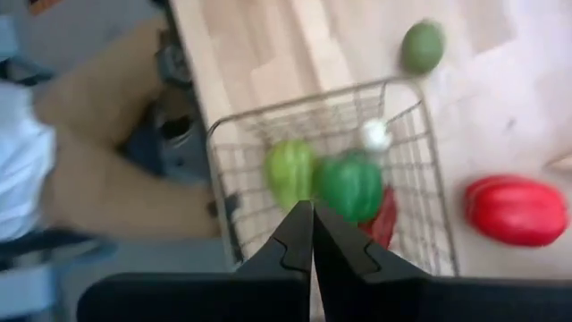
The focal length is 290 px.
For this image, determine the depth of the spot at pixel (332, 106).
0.401 metres

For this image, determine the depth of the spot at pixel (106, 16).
1.489 metres

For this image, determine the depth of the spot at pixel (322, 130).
0.405 metres

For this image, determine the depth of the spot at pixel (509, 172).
0.342 metres

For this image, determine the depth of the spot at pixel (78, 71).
0.769 metres

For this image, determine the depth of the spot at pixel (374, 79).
0.384 metres

